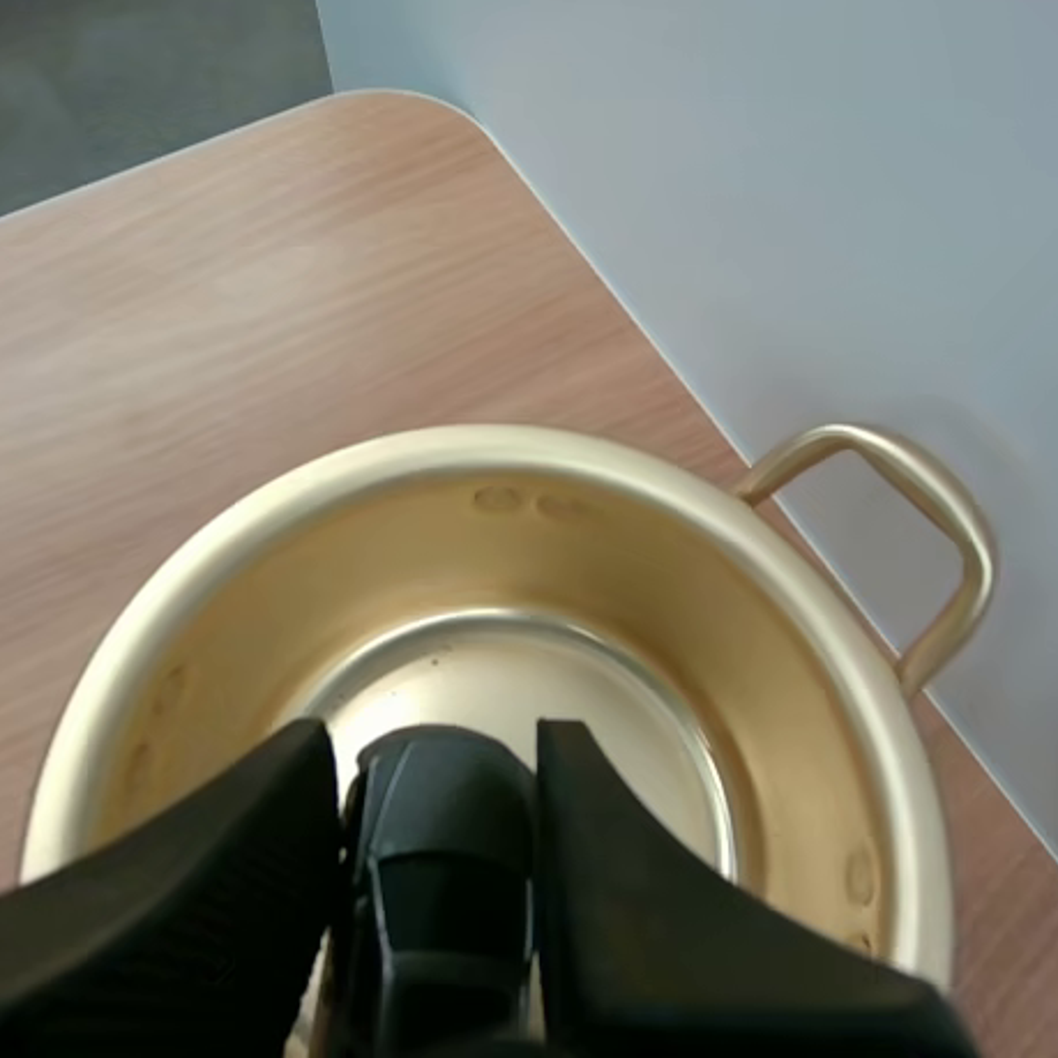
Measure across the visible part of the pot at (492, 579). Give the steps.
Physical span ≈ 14.9 cm
Opposite edges: (120, 615), (903, 706)
Apparent span = √((903 − 120)² + (706 − 615)²) = 788 px
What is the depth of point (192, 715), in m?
0.19
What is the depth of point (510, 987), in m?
0.10
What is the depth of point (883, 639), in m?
0.26
